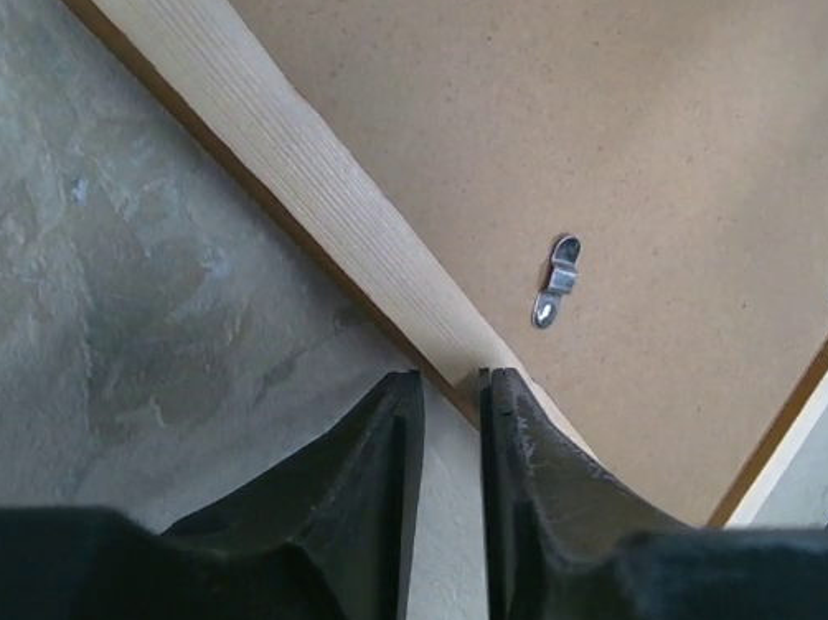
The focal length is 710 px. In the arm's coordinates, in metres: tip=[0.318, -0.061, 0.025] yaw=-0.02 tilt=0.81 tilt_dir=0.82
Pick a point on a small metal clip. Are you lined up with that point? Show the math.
Small metal clip: pixel (559, 284)
Where the gripper would land, going straight down: (442, 378)
Offset right in the image ≈ 0.036 m
Offset up in the image ≈ 0.014 m
Image right, in the arm's axes = (cos(yaw), sin(yaw)) = (cos(-0.02), sin(-0.02)) = (1.000, -0.020)
Image up, in the arm's axes = (-sin(yaw), cos(yaw)) = (0.020, 1.000)
Move = offset right · image right + offset up · image up = 0.036 · (1.000, -0.020) + 0.014 · (0.020, 1.000) = (0.036, 0.013) m
Goal = tip + move = (0.318, -0.061) + (0.036, 0.013) = (0.354, -0.048) m
Length of the move = √(0.036² + 0.013²) = 0.038 m
Lined up (within 0.02 m)? 0.038 ≥ 0.02, so no
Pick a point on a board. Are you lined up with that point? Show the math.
Board: pixel (657, 65)
Where the gripper would land, going straight down: (442, 378)
Offset right in the image ≈ 0.063 m
Offset up in the image ≈ 0.065 m
Image right, in the arm's axes = (cos(yaw), sin(yaw)) = (cos(-0.02), sin(-0.02)) = (1.000, -0.020)
Image up, in the arm's axes = (-sin(yaw), cos(yaw)) = (0.020, 1.000)
Move = offset right · image right + offset up · image up = 0.063 · (1.000, -0.020) + 0.065 · (0.020, 1.000) = (0.064, 0.064) m
Goal = tip + move = (0.318, -0.061) + (0.064, 0.064) = (0.382, 0.003) m
Length of the move = √(0.064² + 0.064²) = 0.091 m
Lined up (within 0.02 m)? 0.091 ≥ 0.02, so no
